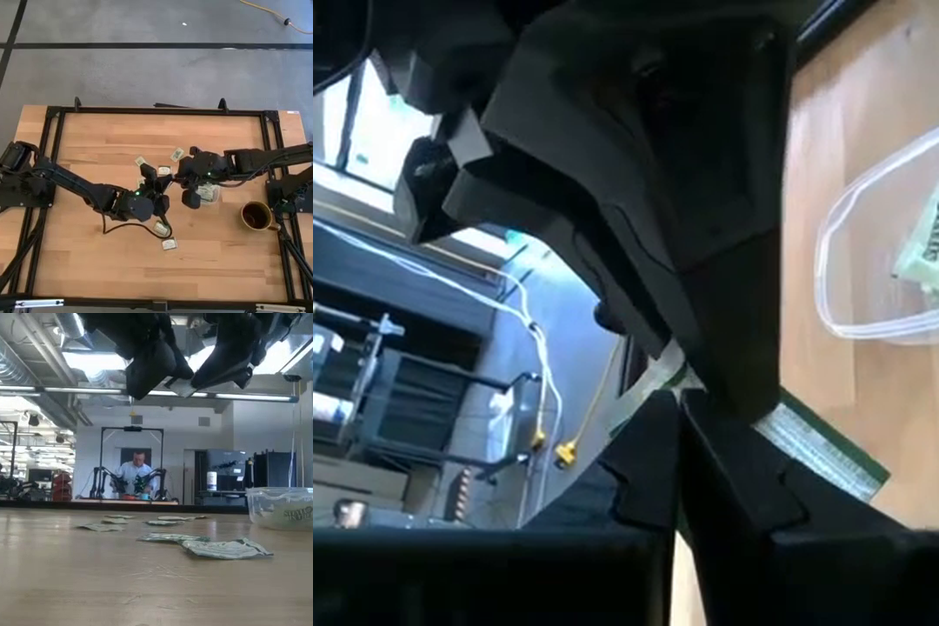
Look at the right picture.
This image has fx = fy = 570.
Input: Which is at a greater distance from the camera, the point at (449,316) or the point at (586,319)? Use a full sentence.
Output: In this photo, of the point at (449,316) and the point at (586,319), the more distant one is the point at (449,316).
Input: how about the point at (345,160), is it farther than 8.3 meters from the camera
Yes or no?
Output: No
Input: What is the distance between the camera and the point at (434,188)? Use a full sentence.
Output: The distance from the camera to the point at (434,188) is 0.15 meters.
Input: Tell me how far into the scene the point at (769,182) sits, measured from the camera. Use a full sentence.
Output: The point at (769,182) appears at a camera distance of 0.11 meters.
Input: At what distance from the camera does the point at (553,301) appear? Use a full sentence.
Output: The camera sees the point at (553,301) at a depth of 3.50 meters.
